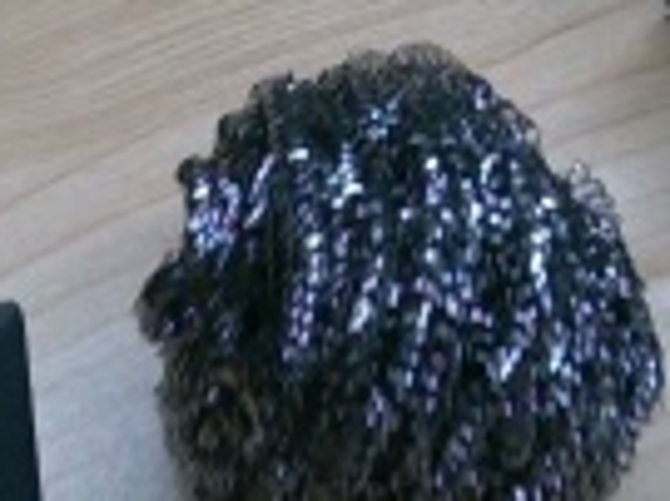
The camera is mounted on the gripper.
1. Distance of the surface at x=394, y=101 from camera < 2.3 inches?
No
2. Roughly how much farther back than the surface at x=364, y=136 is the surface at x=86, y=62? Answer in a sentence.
The surface at x=86, y=62 is farther by 2.9 inches.
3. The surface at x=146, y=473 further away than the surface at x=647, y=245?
No
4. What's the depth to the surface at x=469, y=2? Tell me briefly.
About 7.8 inches from the camera.
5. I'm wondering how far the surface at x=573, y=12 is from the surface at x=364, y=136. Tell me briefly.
About 4.1 inches.
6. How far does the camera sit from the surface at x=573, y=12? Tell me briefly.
7.8 inches, roughly.
